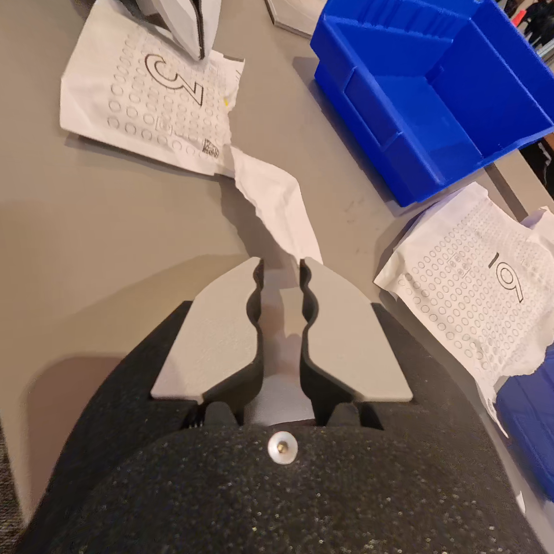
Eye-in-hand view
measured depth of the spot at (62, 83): 14 centimetres
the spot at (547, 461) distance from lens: 27 centimetres
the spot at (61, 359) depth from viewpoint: 12 centimetres
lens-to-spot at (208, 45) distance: 19 centimetres
